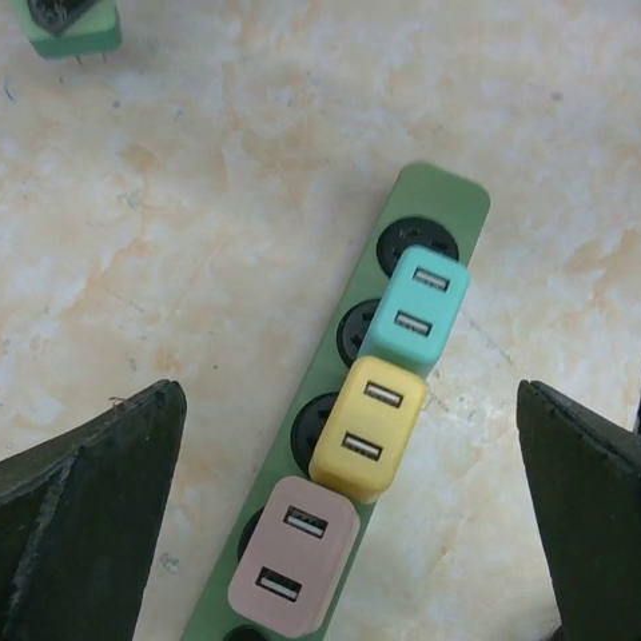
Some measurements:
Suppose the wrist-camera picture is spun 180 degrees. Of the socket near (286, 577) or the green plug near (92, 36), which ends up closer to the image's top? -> the socket
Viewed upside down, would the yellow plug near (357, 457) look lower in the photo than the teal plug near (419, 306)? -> no
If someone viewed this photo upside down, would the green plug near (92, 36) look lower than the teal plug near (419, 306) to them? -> yes
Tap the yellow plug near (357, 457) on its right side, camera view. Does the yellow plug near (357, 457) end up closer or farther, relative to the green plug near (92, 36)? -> closer
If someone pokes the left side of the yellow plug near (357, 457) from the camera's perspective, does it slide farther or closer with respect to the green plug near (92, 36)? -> farther
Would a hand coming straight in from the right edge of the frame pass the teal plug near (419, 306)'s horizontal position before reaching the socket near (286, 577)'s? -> yes
